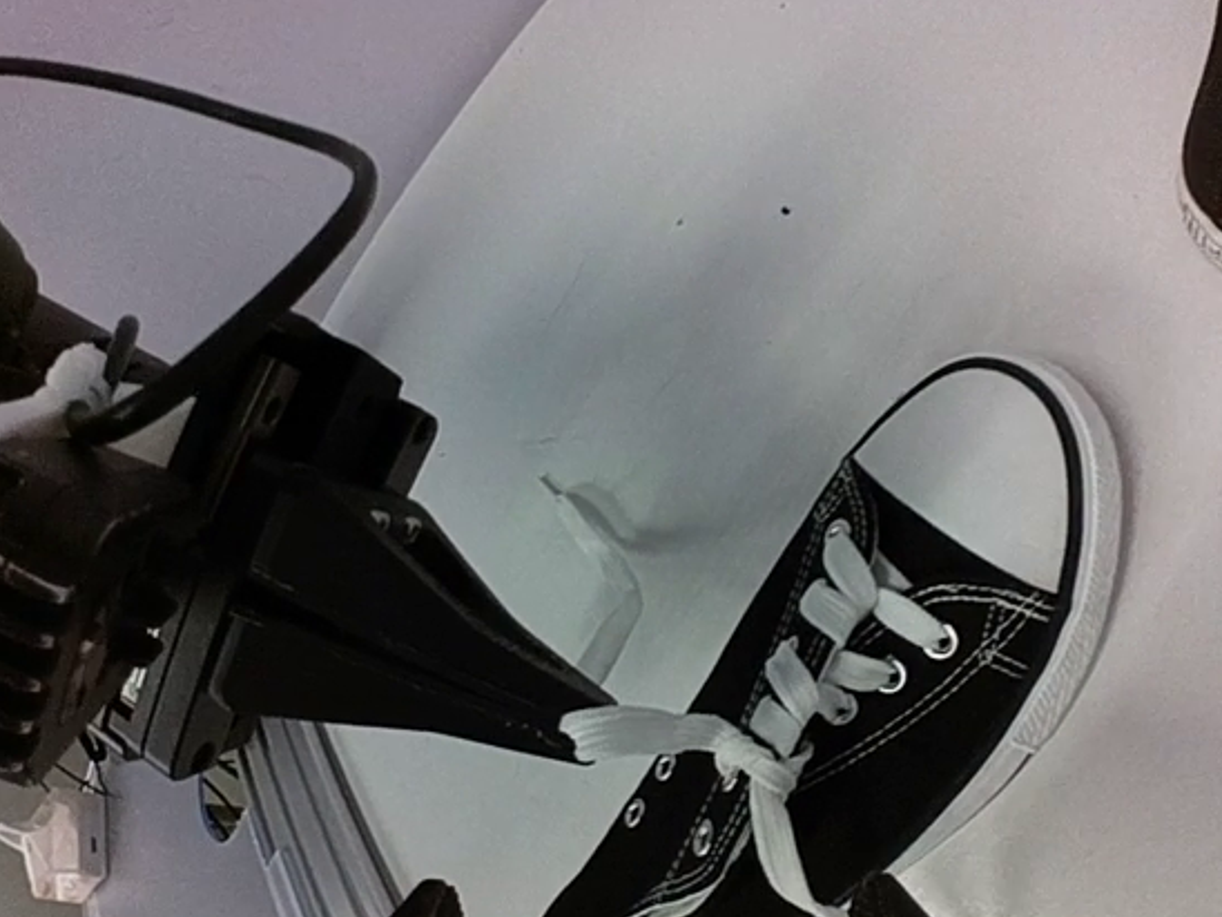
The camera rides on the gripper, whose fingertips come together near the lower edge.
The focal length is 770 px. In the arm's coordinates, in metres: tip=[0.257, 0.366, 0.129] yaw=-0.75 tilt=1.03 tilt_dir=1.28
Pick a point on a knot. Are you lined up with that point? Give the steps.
Knot: pixel (754, 761)
Spot straight below the gripper: (948, 856)
Offset right in the image ≈ -0.026 m
Offset up in the image ≈ 0.026 m
Image right, in the arm's axes = (cos(yaw), sin(yaw)) = (cos(-0.75), sin(-0.75)) = (0.732, -0.682)
Image up, in the arm's axes = (-sin(yaw), cos(yaw)) = (0.682, 0.732)
Move = offset right · image right + offset up · image up = -0.026 · (0.732, -0.682) + 0.026 · (0.682, 0.732) = (-0.001, 0.037) m
Target = tip + move = (0.257, 0.366) + (-0.001, 0.037) = (0.256, 0.403) m
Length of the move = √((-0.001)² + 0.037²) = 0.037 m
Lined up (within 0.02 m)? 0.037 ≥ 0.02, so no
